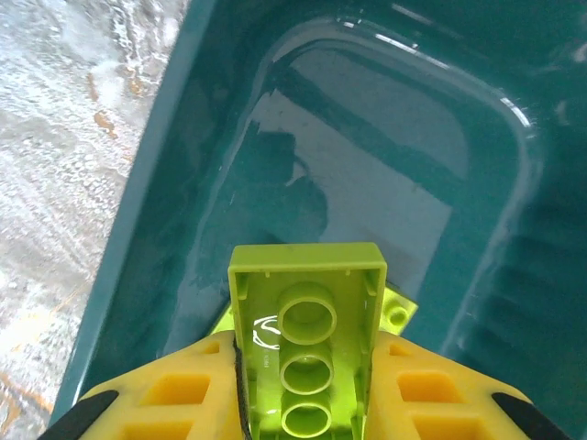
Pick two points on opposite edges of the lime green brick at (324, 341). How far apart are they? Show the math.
Actual size ≈ 3.1 cm
Edges: (235, 341), (374, 341)
Apparent size = 374 - 235 = 139 px
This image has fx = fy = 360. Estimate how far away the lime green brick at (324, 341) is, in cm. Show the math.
Distance = focal length · actual size / apparent size = 360 · 3.1 / 139 = 8.0 cm
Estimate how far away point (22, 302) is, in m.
0.153
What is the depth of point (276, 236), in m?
0.158
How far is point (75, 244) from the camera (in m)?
0.151
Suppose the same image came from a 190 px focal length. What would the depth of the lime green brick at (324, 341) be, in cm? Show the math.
Distance = focal length · actual size / apparent size = 190 · 3.1 / 139 = 4.2 cm
